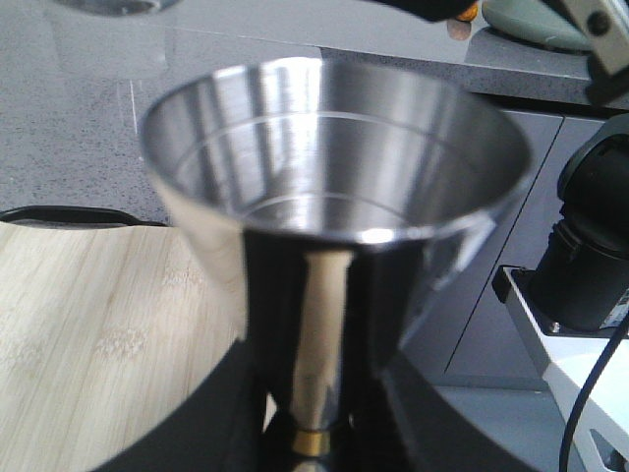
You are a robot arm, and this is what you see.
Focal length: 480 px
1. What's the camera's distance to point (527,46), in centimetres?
Approximately 85.3 centimetres.
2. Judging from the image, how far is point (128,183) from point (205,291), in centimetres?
The distance is about 14.2 centimetres.
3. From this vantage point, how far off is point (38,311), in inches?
It's about 8.7 inches away.
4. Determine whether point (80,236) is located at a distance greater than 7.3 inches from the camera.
Yes
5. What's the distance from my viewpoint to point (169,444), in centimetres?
It's roughly 6.0 centimetres from the lens.
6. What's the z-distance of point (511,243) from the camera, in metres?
Close to 0.972 metres.
